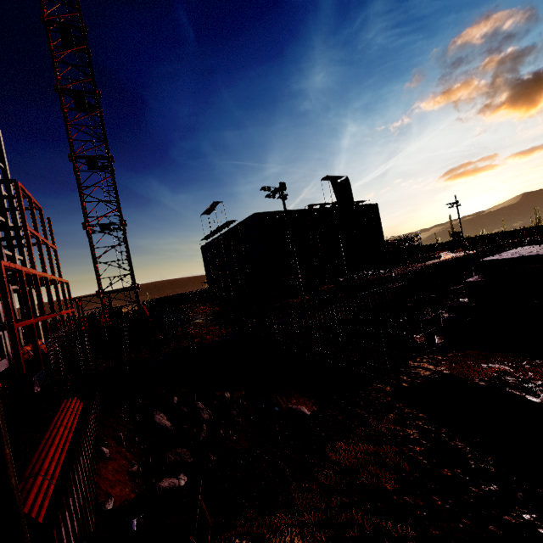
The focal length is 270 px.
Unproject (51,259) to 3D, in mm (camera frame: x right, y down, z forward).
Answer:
(-24784, -1385, 30562)

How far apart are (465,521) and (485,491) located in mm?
743

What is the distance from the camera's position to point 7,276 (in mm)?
22703

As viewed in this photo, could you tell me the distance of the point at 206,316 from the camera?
109 ft

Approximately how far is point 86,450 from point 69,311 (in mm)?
30639

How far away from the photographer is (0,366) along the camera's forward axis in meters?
23.4

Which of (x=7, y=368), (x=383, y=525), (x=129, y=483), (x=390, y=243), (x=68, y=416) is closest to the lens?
(x=383, y=525)

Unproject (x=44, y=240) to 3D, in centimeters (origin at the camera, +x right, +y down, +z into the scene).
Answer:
(-2394, -327, 2864)

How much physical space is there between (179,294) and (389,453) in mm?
54548

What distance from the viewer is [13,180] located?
23.4 m

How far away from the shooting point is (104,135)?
20625 mm

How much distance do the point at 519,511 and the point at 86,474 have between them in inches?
443

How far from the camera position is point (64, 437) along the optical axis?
8.02m

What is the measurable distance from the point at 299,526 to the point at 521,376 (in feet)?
23.8

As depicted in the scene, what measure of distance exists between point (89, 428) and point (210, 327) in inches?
507

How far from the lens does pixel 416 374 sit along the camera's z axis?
884 cm

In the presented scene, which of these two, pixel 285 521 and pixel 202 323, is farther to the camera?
pixel 202 323

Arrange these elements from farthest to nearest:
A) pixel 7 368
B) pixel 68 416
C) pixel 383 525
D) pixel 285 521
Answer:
pixel 7 368 → pixel 68 416 → pixel 285 521 → pixel 383 525

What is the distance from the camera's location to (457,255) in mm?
48969

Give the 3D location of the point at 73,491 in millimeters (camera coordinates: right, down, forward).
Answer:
(-5190, 5768, 7113)

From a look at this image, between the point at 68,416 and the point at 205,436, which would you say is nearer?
the point at 68,416

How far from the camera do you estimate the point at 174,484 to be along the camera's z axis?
34.9ft

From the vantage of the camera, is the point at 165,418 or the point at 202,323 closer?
the point at 165,418
